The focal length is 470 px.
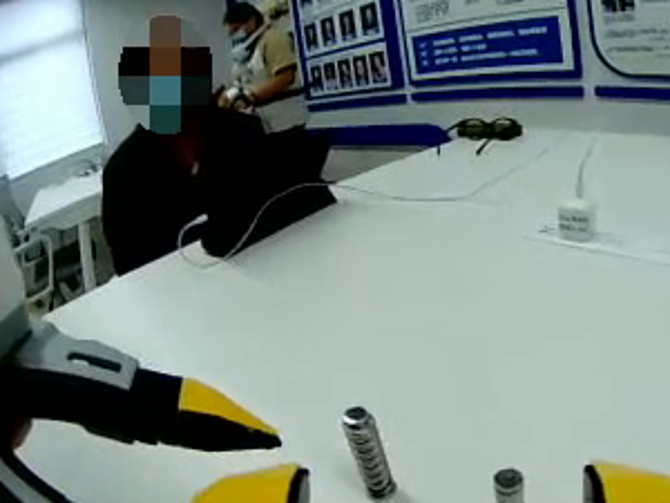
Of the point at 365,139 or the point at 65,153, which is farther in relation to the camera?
the point at 65,153

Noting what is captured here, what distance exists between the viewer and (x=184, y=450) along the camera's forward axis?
11.69 inches

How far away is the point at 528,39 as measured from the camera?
82.26 inches

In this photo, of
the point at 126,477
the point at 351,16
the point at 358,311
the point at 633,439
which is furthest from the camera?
the point at 351,16

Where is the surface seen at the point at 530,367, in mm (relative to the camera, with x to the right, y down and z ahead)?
(129, 80, 290)

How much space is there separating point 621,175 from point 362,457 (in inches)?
24.38

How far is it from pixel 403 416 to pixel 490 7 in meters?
2.484

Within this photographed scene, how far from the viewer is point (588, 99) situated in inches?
77.47

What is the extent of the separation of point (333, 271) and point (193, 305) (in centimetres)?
16.8

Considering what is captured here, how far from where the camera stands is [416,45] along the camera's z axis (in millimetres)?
2714

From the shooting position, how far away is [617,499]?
70 mm

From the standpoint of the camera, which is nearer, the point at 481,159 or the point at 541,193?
the point at 541,193

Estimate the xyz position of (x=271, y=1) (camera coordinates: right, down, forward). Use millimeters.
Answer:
(-669, -2177, 3738)

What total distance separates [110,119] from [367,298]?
447.9 centimetres

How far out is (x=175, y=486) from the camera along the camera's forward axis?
0.867ft

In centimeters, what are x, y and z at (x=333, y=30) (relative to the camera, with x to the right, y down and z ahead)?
(-7.5, -164.2, 326.1)

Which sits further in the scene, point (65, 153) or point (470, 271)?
point (65, 153)

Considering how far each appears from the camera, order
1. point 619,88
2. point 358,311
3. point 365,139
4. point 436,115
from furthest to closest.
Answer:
1. point 365,139
2. point 436,115
3. point 619,88
4. point 358,311

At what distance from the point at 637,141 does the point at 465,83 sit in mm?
1905

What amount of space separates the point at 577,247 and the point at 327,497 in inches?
13.85

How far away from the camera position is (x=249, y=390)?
349 mm

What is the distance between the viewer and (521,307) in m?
0.363

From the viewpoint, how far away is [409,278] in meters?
0.463
